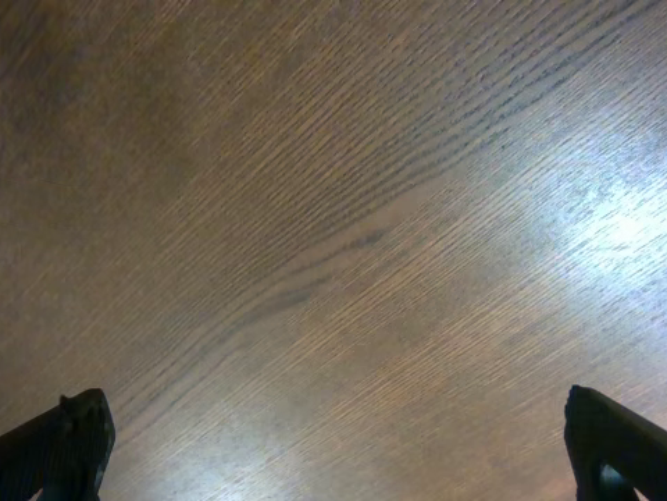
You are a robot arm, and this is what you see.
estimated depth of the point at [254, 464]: 29.5 centimeters.
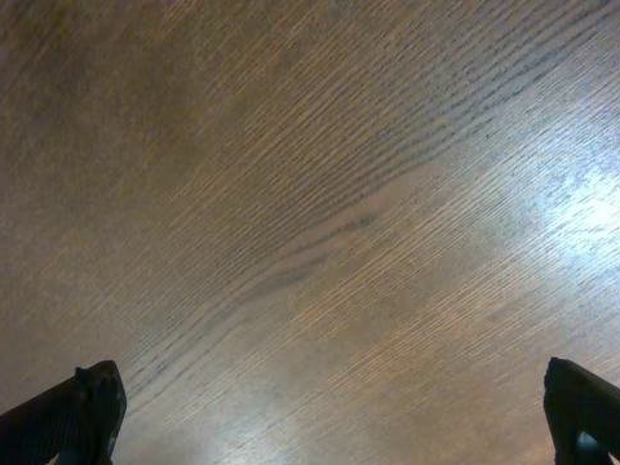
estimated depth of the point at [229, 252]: 24.0 centimeters.
